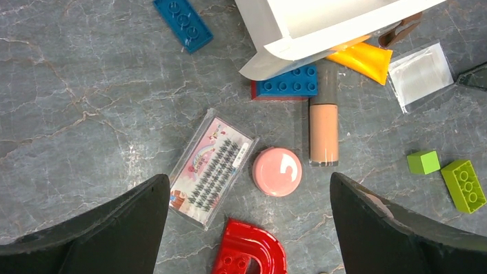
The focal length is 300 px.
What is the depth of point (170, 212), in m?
0.318
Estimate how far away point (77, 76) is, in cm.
30.0
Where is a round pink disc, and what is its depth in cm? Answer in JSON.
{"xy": [276, 169], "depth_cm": 33.0}
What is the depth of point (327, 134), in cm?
33.3
